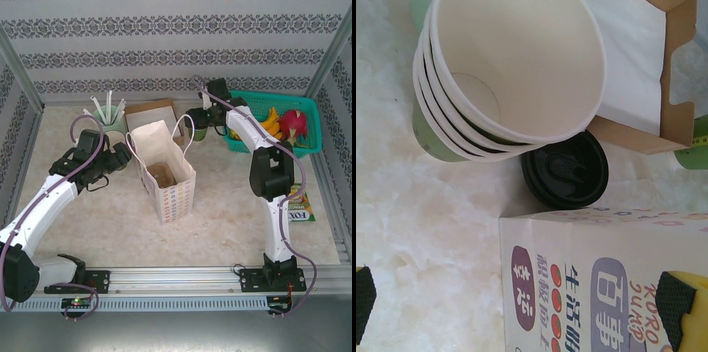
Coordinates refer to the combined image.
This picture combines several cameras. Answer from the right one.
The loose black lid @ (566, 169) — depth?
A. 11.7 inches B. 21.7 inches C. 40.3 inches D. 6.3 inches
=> A.
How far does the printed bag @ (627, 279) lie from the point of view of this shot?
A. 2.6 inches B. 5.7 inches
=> B.
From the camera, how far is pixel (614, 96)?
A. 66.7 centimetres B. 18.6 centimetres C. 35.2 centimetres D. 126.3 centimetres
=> C.
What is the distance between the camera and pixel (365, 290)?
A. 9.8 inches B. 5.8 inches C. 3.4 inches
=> C.
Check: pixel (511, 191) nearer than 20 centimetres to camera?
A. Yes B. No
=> B.
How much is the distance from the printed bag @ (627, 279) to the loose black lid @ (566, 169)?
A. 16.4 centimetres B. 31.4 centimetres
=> A.
